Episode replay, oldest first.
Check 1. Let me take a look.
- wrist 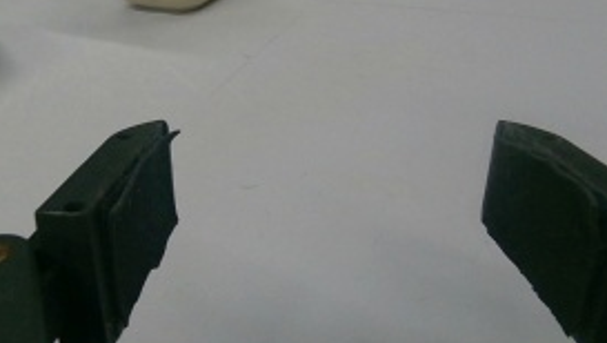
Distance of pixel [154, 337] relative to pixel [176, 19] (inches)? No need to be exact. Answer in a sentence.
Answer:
The distance is about 10 inches.
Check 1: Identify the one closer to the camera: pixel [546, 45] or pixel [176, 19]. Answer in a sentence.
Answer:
It's pixel [546, 45].
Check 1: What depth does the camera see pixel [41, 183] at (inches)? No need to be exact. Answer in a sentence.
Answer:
I'd estimate 8 inches.
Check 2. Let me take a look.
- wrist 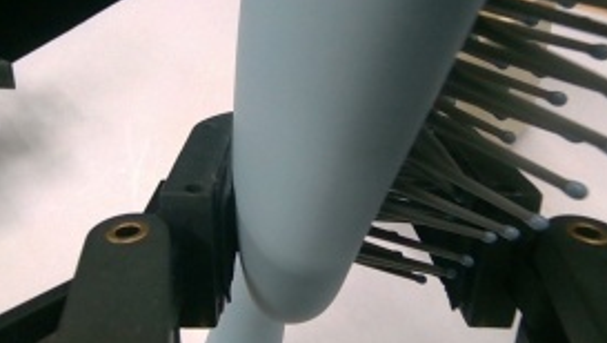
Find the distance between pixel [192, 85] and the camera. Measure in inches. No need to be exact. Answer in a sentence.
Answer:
I'd estimate 16 inches.
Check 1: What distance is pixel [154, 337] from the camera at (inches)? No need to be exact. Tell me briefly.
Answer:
About 6 inches from the camera.
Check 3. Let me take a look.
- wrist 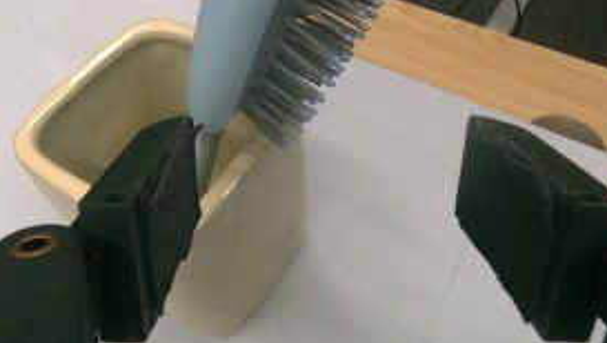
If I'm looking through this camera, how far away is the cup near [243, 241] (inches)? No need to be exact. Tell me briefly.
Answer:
Roughly 7 inches.
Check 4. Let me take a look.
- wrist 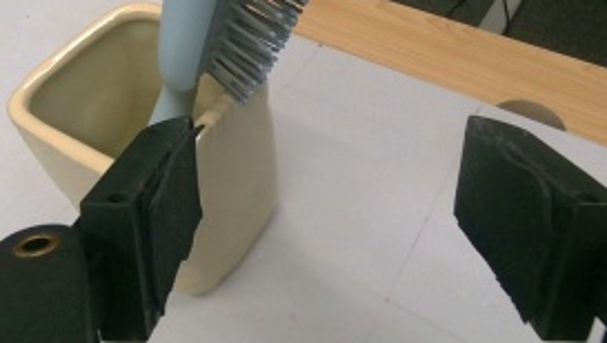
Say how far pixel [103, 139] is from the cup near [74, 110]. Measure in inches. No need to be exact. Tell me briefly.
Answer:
Roughly 1 inch.
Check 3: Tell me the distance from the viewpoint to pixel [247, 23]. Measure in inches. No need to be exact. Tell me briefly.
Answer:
5 inches.
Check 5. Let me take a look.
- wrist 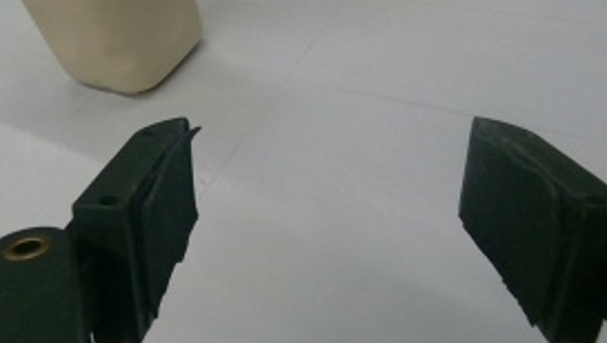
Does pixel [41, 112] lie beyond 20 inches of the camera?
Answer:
No.
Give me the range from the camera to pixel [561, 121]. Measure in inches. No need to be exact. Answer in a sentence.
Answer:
I'd estimate 10 inches.
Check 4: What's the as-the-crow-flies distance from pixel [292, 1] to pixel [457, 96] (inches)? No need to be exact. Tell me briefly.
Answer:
Looks like 8 inches.
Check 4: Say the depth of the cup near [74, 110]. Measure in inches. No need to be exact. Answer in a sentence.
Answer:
It's roughly 8 inches from the lens.
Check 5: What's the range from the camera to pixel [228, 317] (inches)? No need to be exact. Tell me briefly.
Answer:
Roughly 8 inches.
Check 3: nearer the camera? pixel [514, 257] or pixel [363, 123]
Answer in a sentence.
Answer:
That's pixel [514, 257].
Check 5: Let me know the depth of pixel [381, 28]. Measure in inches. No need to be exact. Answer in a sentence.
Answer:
I'd estimate 13 inches.
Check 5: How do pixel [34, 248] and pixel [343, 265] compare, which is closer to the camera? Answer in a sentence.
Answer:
Pixel [34, 248] is closer.
